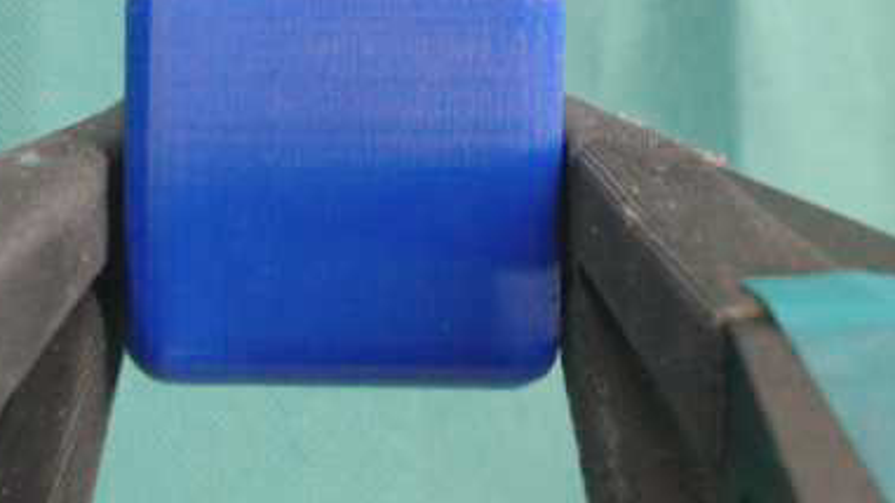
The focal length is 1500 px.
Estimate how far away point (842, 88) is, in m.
0.258
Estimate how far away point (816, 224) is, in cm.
11.9
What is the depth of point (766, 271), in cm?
10.7
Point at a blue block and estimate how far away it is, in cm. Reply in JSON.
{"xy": [348, 116], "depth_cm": 13.4}
